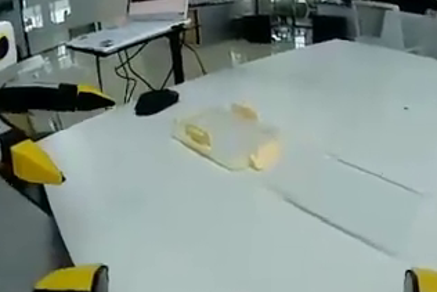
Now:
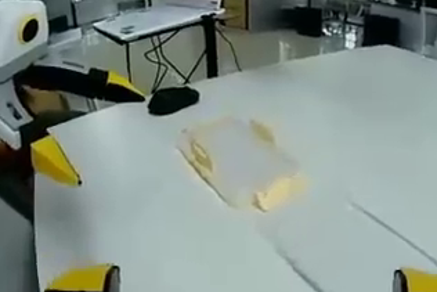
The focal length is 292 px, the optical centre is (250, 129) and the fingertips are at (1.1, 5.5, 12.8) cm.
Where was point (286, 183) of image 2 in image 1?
[274, 145]
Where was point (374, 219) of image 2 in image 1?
[352, 165]
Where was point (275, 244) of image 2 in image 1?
[276, 191]
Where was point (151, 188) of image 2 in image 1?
[156, 168]
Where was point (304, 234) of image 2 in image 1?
[297, 180]
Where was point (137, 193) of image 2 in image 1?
[144, 173]
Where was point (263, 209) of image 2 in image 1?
[257, 168]
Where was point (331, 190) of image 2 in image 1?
[311, 148]
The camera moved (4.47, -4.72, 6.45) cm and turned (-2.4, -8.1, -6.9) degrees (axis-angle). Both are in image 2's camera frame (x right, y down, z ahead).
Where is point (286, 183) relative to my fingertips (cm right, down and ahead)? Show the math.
Same point in image 1: (274, 145)
Lens distortion: small
With the camera's turn undone = (274, 145) rotated by (2.4, 8.1, 6.9) degrees = (315, 138)
Shift in y = 138 − 183 = -45 px
Pixels from centre = 138 − 129 = 9 px
Depth = (focal length × move down − pixels from centre × move ahead) / shift = (292 × (-4.72) − 9 × 6.45) / (-45) = (-1378.24 − 58.05) / (-45) = -1436.29 / (-45) = 31.9 cm
Right of the camera ≈ 4.1 cm
Down from the camera ≈ 6.1 cm
Offset = (right, down, depth) − fingertips = (4.1, 6.1, 31.9) − (1.1, 5.5, 12.8) = (3.0, 0.6, 19.1) cm
Would closing now pinch that exact spot? no
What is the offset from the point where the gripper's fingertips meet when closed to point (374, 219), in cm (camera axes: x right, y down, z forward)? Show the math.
Same point in image 1: (352, 165)
Lens distortion: too large to triangulate
Estimated depth ≈ 28.8 cm
Right of the camera ≈ 13.5 cm
Down from the camera ≈ 9.8 cm
Offset = (right, down, depth) − fingertips = (13.5, 9.8, 28.8) − (1.1, 5.5, 12.8) = (12.4, 4.3, 16.0) cm
Would closing now pinch that exact spot? no
